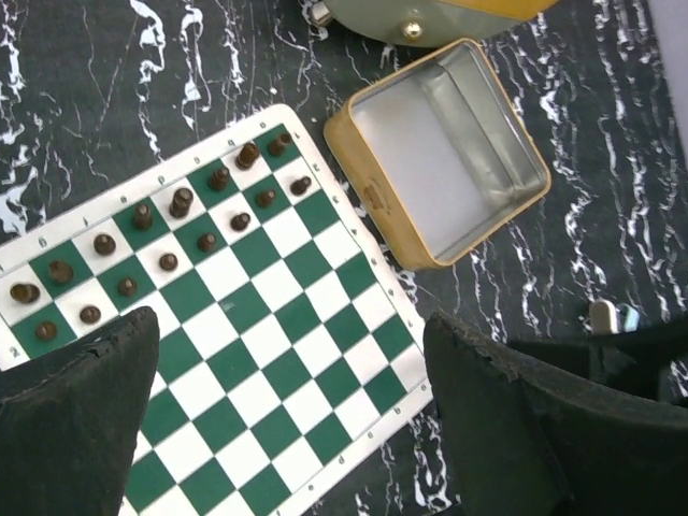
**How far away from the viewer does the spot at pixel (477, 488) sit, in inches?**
4.2 inches from the camera.

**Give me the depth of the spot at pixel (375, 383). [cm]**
About 46.3 centimetres.

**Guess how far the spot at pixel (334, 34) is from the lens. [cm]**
Looks like 49.3 centimetres.

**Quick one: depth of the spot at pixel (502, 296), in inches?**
It's 21.3 inches away.

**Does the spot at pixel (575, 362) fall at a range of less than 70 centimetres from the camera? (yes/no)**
Yes.

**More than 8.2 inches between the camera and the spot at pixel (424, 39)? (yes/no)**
Yes.

